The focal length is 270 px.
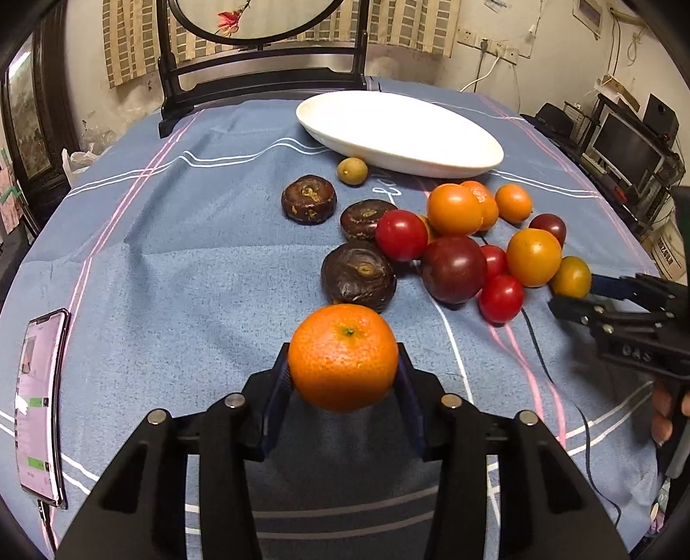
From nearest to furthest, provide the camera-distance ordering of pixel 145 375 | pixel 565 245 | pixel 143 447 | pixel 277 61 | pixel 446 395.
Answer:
pixel 143 447 < pixel 446 395 < pixel 145 375 < pixel 565 245 < pixel 277 61

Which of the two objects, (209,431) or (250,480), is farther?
(250,480)

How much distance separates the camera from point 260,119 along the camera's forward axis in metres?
0.33

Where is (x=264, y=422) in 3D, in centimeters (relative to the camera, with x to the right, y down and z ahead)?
(-2.4, 4.3, 6.9)

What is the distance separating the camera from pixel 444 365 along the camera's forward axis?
5.23 inches

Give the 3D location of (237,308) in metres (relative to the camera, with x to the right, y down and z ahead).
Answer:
(-0.063, 0.017, 0.148)

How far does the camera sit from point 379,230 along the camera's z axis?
148mm

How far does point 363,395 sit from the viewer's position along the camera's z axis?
0.303 ft

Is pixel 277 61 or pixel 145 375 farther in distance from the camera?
pixel 277 61

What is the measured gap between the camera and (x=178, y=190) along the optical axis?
8.30 inches

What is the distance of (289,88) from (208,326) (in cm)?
43.3

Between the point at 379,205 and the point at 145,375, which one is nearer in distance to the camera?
the point at 145,375

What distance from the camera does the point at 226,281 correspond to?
158mm

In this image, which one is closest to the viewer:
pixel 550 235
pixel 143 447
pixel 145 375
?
pixel 143 447

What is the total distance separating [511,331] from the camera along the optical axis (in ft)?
0.49

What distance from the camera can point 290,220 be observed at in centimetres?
19.6

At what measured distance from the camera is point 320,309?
10.7cm

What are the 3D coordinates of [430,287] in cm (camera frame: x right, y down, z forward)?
(4.9, 0.4, 14.8)

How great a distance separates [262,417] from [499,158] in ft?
1.02

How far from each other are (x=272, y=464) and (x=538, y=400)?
14.9cm

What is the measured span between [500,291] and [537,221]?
0.358 ft

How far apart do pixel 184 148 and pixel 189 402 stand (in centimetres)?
31.5

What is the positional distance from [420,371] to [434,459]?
0.04 m
